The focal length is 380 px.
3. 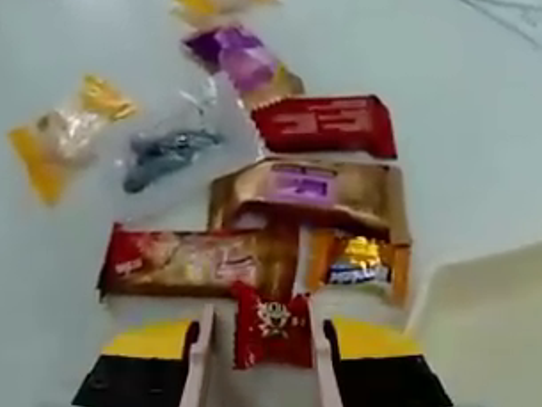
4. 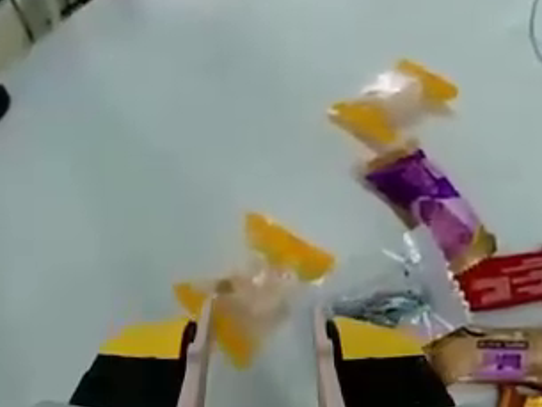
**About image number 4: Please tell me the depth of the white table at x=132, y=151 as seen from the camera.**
0.277 metres

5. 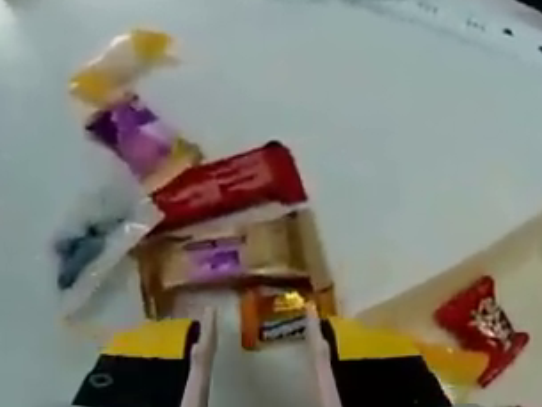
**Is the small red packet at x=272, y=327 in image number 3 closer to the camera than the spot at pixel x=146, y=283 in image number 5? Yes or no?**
yes

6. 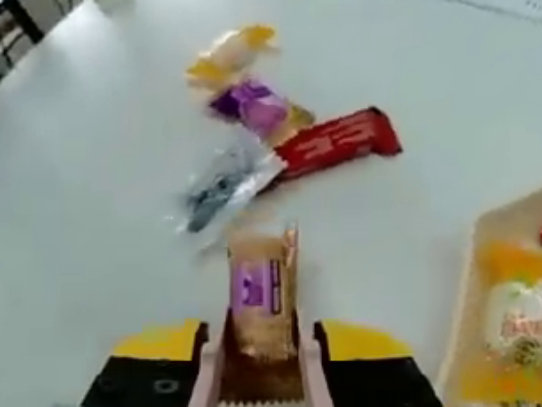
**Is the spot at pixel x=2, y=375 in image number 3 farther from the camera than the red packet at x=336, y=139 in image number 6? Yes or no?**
no

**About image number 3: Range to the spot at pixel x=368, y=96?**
0.188 metres

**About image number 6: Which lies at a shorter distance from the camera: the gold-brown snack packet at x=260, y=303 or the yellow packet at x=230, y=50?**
the gold-brown snack packet

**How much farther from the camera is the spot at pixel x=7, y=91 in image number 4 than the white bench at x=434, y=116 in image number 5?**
0.177 metres

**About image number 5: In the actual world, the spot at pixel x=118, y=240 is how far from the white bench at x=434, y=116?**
0.190 metres

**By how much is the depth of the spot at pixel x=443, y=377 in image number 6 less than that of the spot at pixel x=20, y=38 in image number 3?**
0.115 metres

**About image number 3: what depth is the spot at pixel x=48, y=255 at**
0.163 metres

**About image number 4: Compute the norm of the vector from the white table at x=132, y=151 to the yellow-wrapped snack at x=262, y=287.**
0.157 metres

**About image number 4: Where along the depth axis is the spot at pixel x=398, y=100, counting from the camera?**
0.217 metres

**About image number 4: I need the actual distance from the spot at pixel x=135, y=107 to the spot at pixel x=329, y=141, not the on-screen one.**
0.171 metres

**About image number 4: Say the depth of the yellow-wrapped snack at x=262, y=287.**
0.193 metres

